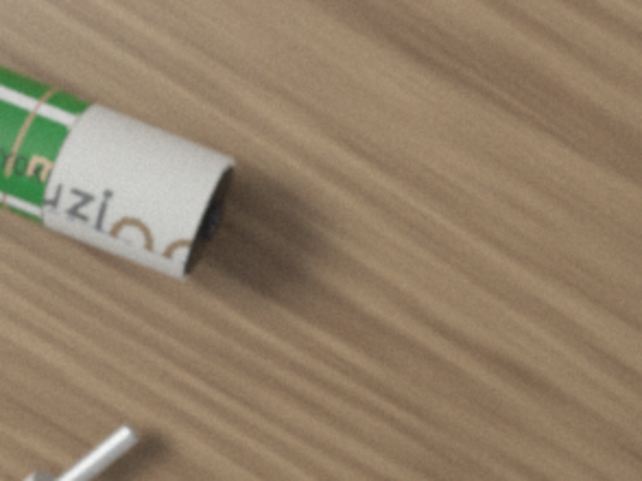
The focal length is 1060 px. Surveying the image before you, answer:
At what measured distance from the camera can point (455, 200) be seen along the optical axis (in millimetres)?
179

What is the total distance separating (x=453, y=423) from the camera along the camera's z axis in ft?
0.603

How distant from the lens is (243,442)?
0.612 ft

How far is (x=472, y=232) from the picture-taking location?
0.590ft

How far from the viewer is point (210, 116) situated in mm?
180
